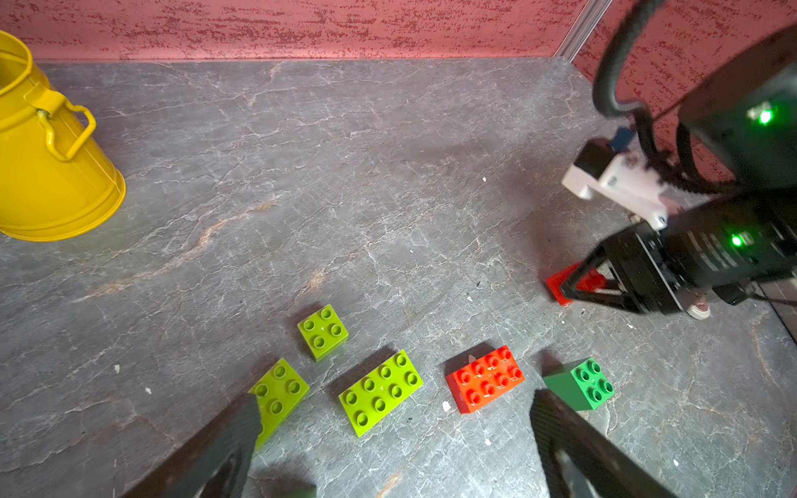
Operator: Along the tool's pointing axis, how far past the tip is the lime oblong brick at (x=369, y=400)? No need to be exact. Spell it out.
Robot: eighty-two millimetres
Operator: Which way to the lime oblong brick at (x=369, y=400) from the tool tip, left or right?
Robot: left
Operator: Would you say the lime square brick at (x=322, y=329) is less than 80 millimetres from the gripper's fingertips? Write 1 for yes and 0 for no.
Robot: 0
